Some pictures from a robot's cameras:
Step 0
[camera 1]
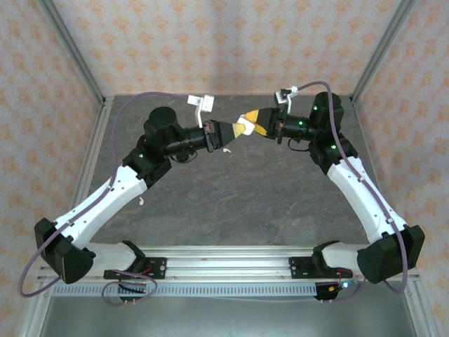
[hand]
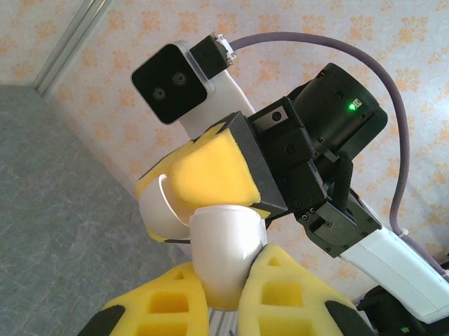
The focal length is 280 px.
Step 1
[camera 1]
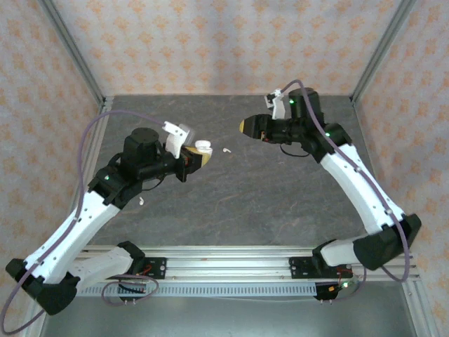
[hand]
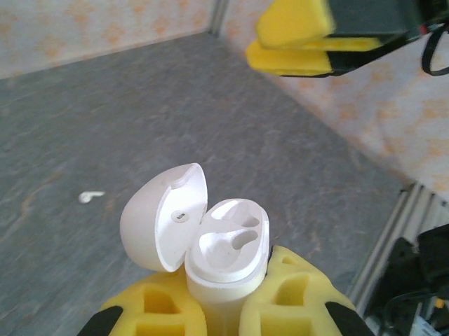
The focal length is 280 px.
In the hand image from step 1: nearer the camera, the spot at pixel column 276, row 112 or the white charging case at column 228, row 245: white charging case at column 228, row 245
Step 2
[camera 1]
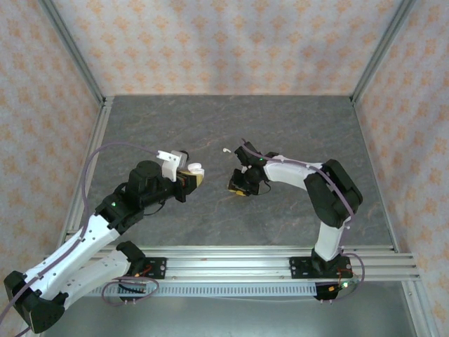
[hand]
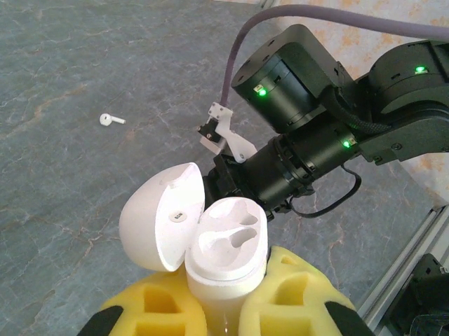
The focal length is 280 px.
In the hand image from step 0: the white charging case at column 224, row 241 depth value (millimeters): 80
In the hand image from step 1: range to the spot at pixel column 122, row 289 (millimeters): 364
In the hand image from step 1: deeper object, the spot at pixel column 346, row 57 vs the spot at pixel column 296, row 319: spot at pixel column 346, row 57
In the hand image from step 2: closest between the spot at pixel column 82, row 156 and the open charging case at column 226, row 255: open charging case at column 226, row 255
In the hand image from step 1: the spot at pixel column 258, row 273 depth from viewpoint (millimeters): 65
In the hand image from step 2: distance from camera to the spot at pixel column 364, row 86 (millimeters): 237
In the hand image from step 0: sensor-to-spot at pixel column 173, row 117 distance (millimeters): 187
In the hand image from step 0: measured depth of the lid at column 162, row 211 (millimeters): 102
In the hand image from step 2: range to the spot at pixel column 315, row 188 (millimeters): 479
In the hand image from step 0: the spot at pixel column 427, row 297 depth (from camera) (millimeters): 310
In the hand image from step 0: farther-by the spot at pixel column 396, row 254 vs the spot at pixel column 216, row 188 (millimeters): 181
